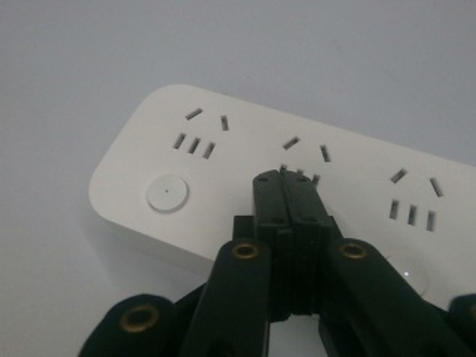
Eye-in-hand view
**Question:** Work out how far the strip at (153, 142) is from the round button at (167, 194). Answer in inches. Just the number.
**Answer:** 1.0

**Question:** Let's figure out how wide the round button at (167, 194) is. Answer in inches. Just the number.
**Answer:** 0.6

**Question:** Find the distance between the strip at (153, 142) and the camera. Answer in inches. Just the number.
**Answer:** 5.0

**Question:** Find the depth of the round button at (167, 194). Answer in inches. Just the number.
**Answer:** 4.6

